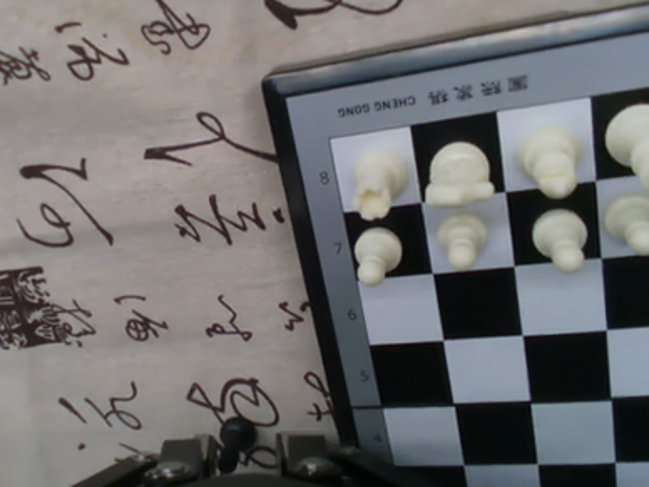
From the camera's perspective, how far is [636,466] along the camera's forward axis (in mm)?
239

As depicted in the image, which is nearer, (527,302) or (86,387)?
(527,302)

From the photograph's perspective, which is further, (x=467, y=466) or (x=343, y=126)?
(x=467, y=466)

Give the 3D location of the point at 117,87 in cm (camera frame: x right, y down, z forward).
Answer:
(-6.4, -4.8, 23.0)

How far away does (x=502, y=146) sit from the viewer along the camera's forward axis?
0.21 m

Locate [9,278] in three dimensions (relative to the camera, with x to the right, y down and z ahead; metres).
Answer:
(-0.115, 0.013, 0.268)

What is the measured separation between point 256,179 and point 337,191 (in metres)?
0.03

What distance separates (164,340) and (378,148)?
0.11 m

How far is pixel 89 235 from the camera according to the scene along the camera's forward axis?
0.25 metres

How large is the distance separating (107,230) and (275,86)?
3.27 inches

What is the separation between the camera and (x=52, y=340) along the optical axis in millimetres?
276

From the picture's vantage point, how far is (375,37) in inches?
8.39

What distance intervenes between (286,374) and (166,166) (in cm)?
8.4

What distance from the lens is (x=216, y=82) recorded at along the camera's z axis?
22.4 centimetres

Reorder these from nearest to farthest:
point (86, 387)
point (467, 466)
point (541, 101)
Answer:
point (541, 101) < point (467, 466) < point (86, 387)

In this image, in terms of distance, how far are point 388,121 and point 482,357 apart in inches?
3.06

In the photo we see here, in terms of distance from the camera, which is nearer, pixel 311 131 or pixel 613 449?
pixel 311 131

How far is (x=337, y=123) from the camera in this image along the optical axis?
0.21 meters

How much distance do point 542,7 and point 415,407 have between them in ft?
0.41

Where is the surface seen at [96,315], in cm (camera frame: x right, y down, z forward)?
(-8.3, 2.6, 26.8)

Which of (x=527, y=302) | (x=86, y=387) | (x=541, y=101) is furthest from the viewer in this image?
(x=86, y=387)

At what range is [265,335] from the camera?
0.26 metres

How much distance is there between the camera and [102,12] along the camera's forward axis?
8.71 inches
